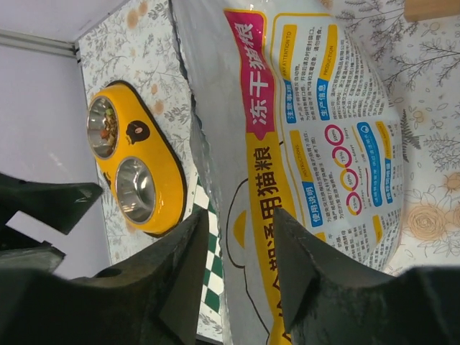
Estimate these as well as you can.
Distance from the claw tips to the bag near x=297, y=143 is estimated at 4 in.
